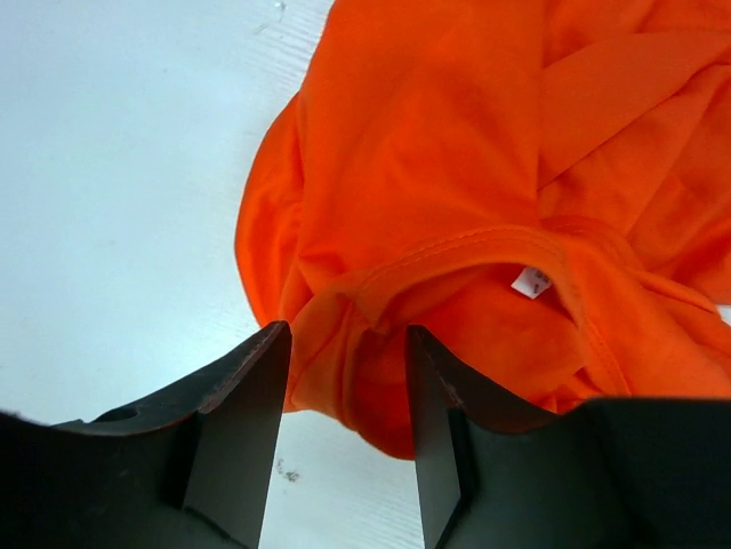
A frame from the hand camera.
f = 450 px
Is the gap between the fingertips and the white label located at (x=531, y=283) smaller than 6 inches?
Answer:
yes
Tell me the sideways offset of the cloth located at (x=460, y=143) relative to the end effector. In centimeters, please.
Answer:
4.8 centimeters right
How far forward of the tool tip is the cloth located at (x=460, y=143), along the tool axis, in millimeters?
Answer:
88 millimeters
